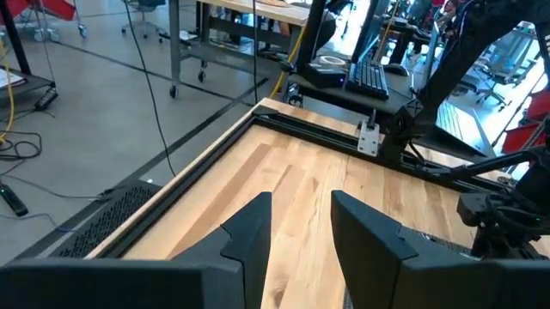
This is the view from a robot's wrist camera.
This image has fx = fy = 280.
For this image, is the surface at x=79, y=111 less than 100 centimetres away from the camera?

No.

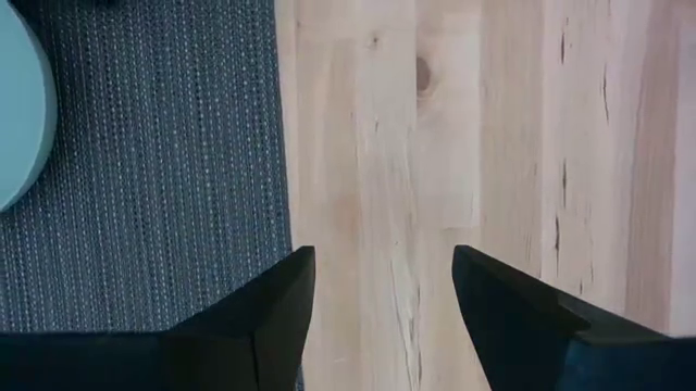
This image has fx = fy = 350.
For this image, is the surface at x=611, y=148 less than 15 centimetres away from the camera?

No.

